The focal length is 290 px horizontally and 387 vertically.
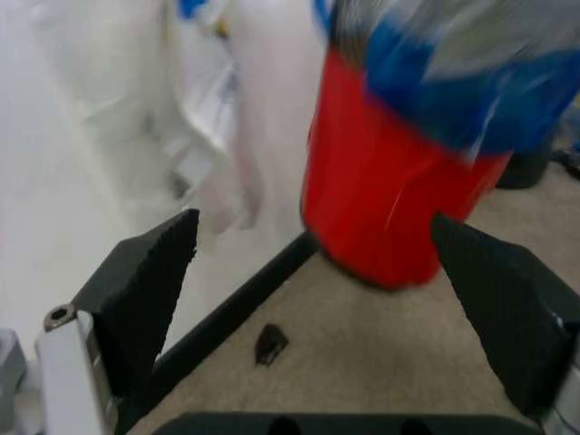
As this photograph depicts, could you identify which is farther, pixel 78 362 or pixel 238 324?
pixel 238 324

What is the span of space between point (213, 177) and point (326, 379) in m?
0.276

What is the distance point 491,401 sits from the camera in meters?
0.375

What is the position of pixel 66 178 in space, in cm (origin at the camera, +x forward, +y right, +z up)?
(30.8, -23.5, 3.6)

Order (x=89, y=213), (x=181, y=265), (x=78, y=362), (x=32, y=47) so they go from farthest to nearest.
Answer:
(x=89, y=213) > (x=32, y=47) > (x=181, y=265) > (x=78, y=362)

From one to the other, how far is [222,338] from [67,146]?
0.305m

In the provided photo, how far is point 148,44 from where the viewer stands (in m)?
0.306

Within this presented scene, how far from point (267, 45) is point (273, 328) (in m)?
0.343

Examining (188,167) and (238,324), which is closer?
(188,167)

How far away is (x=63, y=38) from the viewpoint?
25.1 centimetres

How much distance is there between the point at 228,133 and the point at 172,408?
31.6cm

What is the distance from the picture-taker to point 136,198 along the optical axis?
332mm

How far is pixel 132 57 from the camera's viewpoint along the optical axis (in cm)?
29.7

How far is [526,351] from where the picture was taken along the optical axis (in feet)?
0.257

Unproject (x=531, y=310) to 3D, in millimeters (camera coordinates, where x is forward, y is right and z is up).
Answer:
(77, 64, -17)

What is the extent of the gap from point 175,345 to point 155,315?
0.393 meters

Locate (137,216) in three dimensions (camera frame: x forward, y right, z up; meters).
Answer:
(0.346, -0.179, 0.006)

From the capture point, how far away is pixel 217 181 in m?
0.311

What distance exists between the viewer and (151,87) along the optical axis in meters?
0.315

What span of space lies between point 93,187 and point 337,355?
1.215 ft

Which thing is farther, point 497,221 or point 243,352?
point 497,221

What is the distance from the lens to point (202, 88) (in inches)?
12.35

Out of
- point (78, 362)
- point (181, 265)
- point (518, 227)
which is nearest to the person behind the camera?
point (78, 362)
